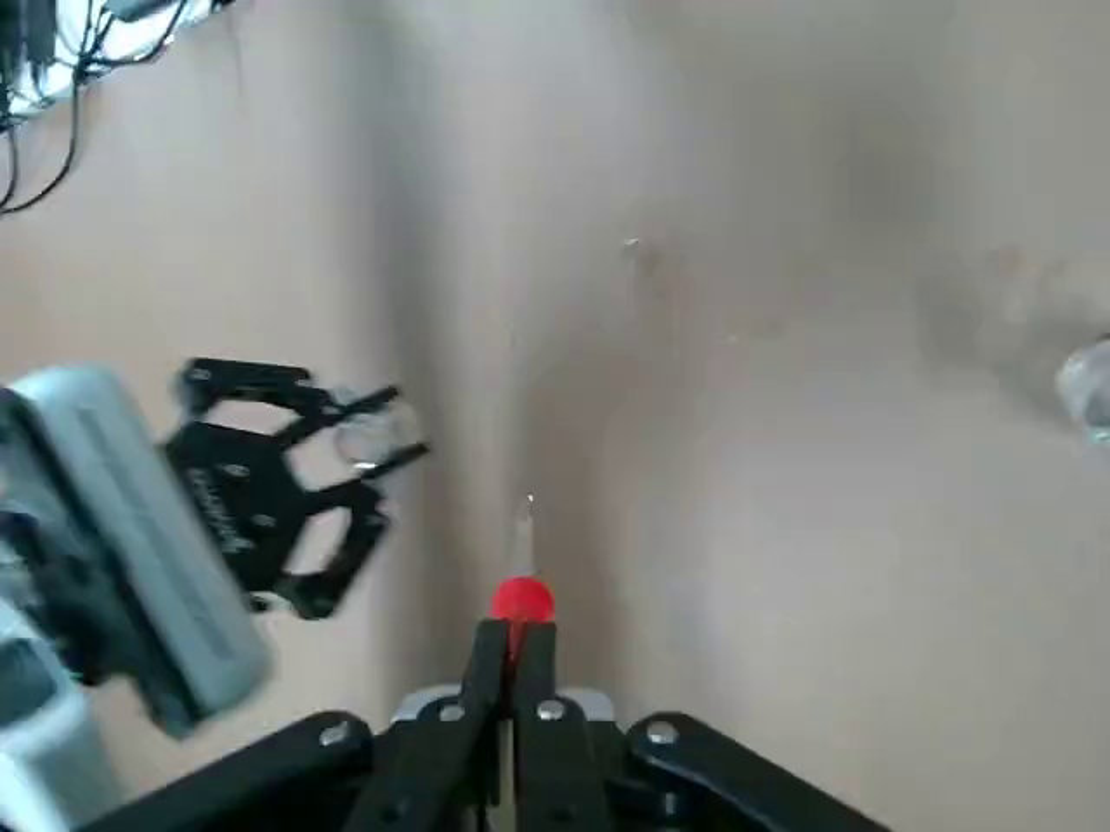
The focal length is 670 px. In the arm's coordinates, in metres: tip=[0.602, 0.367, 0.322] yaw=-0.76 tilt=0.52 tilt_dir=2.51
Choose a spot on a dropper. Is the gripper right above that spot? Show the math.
Dropper: pixel (522, 602)
Spot straight below the gripper: (790, 426)
Error right in the picture ≈ -0.003 m
Error up in the picture ≈ 0.009 m (as if seen from straight overhead; perspective puts the point's pixel below the landing spot)
Picture right, in the arm's axes = (cos(yaw), sin(yaw)) = (cos(-0.76), sin(-0.76)) = (0.725, -0.689)
Picture up, in the arm's axes = (-sin(yaw), cos(yaw)) = (0.689, 0.725)
Move = error right × picture right + error up × picture up = -0.003 × (0.725, -0.689) + 0.009 × (0.689, 0.725) = (0.004, 0.009) m
Goal = tip + move = (0.602, 0.367) + (0.004, 0.009) = (0.606, 0.376) m
Length of the move = √(0.004² + 0.009²) = 0.010 m
Lined up (within 0.02 m)? 0.010 < 0.02, so yes
